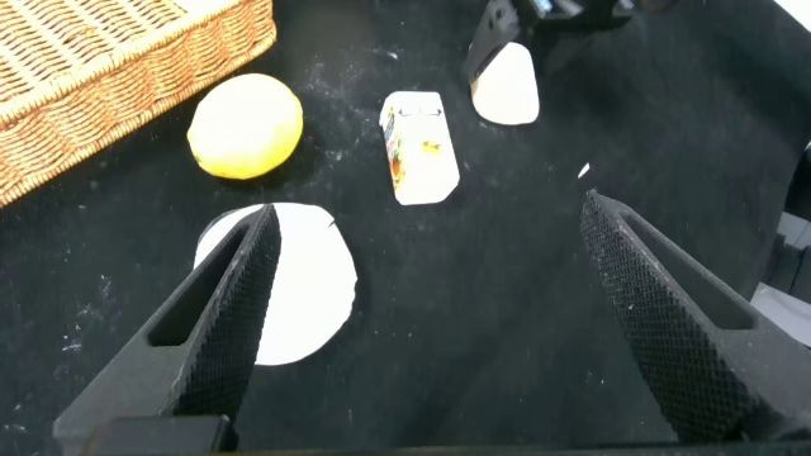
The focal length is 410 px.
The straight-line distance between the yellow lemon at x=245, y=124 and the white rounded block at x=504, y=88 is 239 mm.
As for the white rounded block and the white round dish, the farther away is the white rounded block.
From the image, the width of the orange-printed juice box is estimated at 51 mm.
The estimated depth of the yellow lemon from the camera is 266 mm.
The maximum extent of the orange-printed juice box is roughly 89 mm.
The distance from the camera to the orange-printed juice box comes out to 305 mm.
